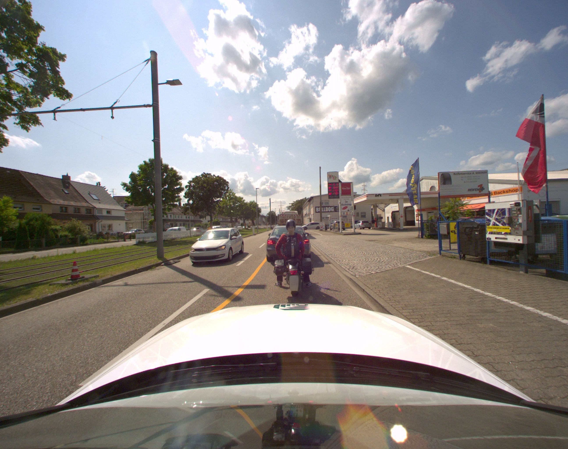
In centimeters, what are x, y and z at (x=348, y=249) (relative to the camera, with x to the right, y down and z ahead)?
(325, 137, 1134)

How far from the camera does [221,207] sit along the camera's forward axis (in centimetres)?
4606

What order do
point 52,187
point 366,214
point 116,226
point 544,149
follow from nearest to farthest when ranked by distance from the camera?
1. point 544,149
2. point 52,187
3. point 116,226
4. point 366,214

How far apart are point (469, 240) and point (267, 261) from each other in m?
7.14

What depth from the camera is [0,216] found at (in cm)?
2132

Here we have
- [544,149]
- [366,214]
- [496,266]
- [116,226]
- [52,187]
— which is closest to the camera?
[496,266]

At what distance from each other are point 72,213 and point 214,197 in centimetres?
2097

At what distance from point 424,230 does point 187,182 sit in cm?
3961

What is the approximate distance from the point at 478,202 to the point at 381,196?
10715 mm

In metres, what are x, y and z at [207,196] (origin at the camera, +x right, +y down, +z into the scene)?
(-14.52, -4.84, 38.44)

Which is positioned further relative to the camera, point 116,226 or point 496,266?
point 116,226

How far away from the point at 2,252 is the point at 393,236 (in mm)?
32458

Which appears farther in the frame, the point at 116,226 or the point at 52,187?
the point at 116,226

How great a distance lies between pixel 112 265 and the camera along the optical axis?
9.40 meters

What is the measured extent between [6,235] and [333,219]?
48484mm

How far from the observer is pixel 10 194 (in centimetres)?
2647

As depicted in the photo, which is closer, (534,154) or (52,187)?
(534,154)

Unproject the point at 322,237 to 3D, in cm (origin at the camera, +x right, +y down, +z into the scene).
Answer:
(356, 140, 2174)

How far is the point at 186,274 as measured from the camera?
7.00 meters

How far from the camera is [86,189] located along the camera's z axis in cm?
3891

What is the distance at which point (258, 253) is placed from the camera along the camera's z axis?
36.7 feet

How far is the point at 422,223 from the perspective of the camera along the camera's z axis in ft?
53.0

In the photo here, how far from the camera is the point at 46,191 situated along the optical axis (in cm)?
3137
